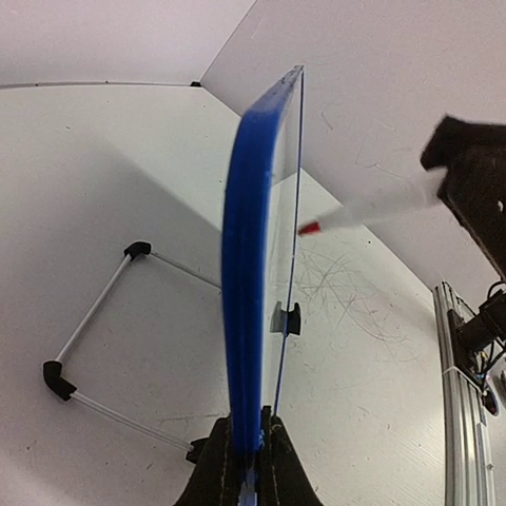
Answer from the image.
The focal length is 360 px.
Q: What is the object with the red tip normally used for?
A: It is normally used for writing or drawing.
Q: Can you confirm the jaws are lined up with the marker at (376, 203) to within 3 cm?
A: No
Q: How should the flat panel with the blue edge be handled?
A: Grip it firmly by its edge and keep it steady without bending it.
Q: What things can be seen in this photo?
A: Blue-edged board, marker, robot grippers, rod frame, table
